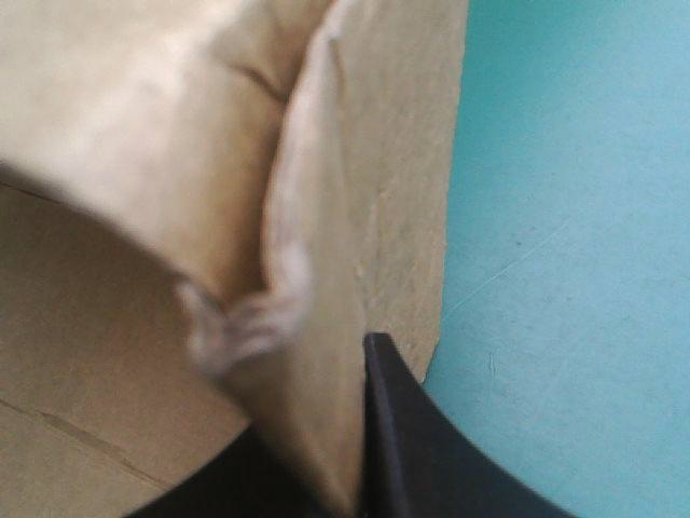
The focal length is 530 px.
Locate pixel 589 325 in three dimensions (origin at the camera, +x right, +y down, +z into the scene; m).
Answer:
(0.099, 0.037, 0.217)

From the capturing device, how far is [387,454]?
7.4 cm

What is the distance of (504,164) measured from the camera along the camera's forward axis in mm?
252

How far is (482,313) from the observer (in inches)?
8.96

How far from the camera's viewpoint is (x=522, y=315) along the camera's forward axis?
224 mm

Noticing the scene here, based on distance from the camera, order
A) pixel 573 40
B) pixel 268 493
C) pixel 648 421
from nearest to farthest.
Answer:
pixel 268 493 → pixel 648 421 → pixel 573 40

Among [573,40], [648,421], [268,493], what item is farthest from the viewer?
[573,40]

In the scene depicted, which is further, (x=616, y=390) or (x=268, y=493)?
(x=616, y=390)

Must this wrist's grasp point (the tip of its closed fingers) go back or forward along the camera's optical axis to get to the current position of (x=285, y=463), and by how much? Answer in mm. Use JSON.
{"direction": "back", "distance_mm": 52}

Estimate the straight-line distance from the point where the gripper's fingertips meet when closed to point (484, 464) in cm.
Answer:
5.3

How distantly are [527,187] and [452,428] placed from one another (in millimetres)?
185

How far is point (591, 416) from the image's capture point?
0.204 m

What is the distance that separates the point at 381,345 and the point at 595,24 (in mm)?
242

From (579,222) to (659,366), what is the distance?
0.065 m

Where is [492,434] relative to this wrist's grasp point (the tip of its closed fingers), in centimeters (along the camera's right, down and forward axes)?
(5.6, 4.6, 8.6)

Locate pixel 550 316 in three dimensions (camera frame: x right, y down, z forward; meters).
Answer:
(0.085, 0.034, 0.221)

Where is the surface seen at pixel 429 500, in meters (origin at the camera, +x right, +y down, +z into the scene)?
(0.010, 0.031, 0.063)

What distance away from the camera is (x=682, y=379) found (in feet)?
0.660

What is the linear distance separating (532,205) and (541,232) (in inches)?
0.54

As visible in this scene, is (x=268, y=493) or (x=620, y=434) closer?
(x=268, y=493)

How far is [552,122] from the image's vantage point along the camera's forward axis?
25.7cm

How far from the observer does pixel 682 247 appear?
21.9cm

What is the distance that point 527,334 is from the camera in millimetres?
220

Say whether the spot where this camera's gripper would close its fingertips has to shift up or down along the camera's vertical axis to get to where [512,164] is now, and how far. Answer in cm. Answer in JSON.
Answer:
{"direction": "up", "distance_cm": 6.5}

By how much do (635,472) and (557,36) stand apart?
20.5 cm

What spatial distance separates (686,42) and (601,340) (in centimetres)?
15.3
